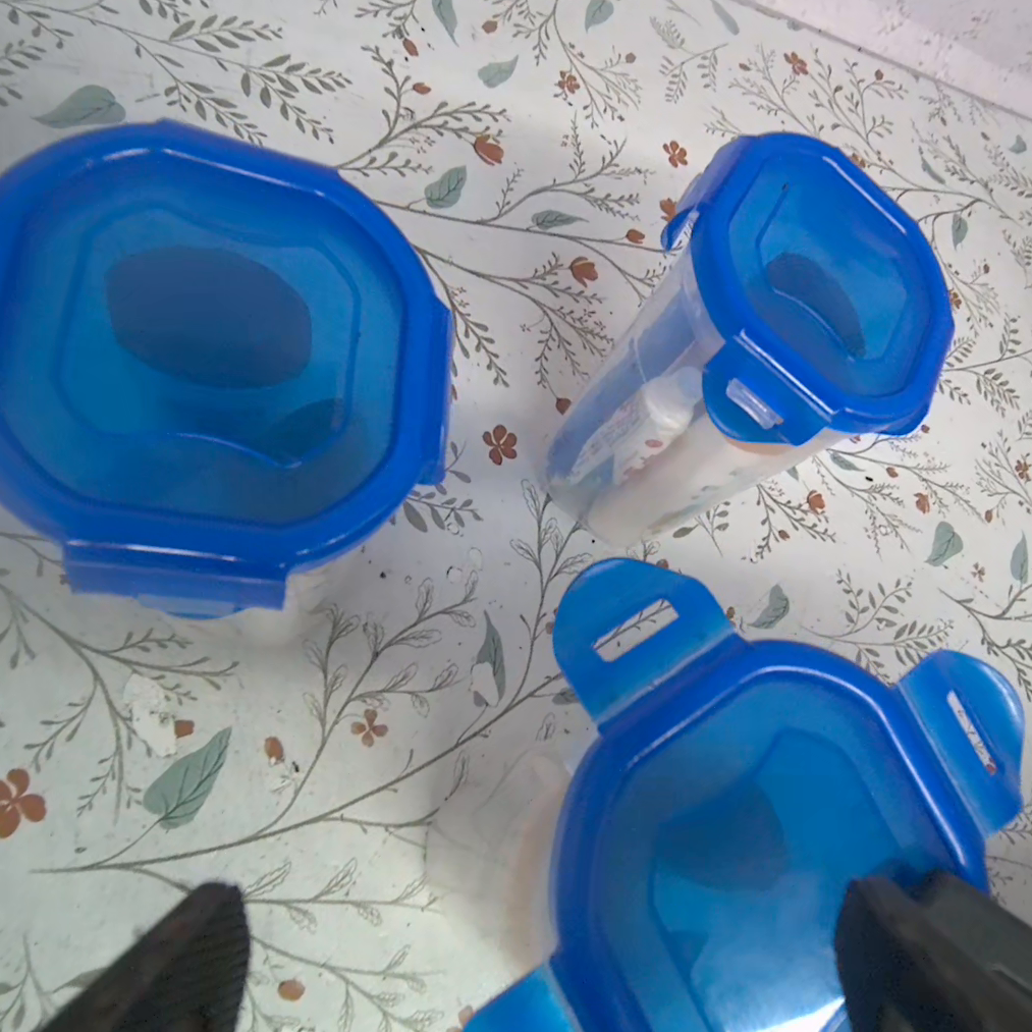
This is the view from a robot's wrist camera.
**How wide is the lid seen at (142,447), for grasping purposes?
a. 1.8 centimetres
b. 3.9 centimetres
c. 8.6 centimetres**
c

